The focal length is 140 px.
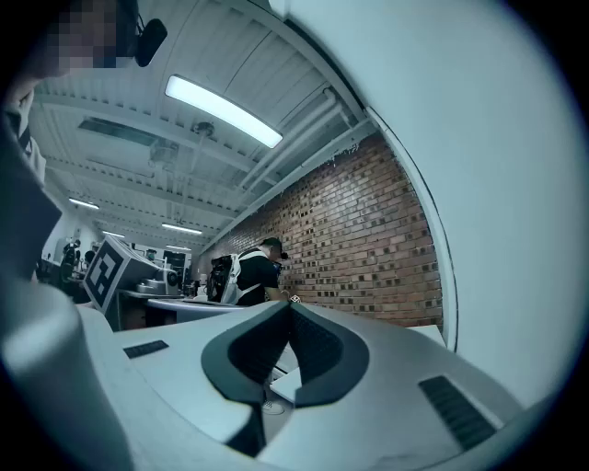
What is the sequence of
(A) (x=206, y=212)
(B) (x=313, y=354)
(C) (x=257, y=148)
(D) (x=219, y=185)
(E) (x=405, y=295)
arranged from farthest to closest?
(A) (x=206, y=212) → (D) (x=219, y=185) → (C) (x=257, y=148) → (E) (x=405, y=295) → (B) (x=313, y=354)

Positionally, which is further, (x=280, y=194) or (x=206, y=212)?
(x=206, y=212)

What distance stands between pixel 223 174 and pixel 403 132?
250.7cm

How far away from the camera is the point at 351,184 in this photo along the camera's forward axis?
1.253m

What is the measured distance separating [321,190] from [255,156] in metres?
1.204

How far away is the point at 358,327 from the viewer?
0.066 meters

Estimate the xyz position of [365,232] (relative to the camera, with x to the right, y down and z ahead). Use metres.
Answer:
(0.583, -0.025, 1.077)

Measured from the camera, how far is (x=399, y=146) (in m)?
0.625

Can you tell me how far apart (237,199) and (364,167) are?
257.2cm

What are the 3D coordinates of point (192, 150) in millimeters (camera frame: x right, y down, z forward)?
(-1525, -1266, 1605)

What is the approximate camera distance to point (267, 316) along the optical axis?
0.085m

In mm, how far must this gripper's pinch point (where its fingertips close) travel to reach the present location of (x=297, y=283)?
1461

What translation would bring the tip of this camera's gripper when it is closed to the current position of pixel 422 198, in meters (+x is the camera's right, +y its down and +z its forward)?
(0.820, -0.290, 0.581)

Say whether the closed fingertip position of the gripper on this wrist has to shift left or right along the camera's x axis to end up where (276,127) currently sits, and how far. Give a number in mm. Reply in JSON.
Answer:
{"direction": "left", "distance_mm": 228}

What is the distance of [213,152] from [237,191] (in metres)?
0.794

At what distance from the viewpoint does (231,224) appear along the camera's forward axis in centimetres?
334.4

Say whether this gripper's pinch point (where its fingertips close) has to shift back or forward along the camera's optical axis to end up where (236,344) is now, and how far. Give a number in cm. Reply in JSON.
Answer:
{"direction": "back", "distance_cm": 5.3}

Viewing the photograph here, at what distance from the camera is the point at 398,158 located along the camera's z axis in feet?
2.998

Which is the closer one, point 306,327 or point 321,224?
point 306,327

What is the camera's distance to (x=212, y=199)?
282.9 cm

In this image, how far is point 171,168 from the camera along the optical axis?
1801 mm

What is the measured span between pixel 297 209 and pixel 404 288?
1.377 meters

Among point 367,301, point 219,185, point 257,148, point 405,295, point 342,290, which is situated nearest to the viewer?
point 405,295

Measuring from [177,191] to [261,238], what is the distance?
2.272m

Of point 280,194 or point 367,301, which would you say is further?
point 280,194

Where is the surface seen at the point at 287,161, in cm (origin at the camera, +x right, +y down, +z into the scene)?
(-12.1, -117.1, 204.9)

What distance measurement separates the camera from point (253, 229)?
2491 millimetres
